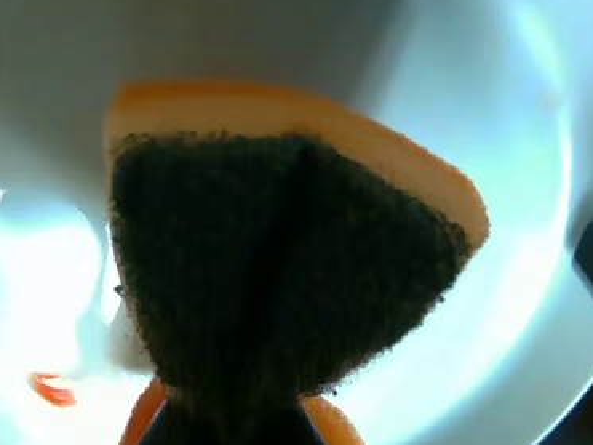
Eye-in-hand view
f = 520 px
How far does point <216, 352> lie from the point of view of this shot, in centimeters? 7.6 cm
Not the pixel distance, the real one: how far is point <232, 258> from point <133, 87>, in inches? 1.8 in
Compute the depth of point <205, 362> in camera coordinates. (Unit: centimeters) 7.5 cm
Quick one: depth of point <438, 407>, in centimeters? 17.4 cm
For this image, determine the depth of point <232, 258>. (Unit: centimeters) 7.5 cm
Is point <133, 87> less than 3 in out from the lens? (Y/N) N
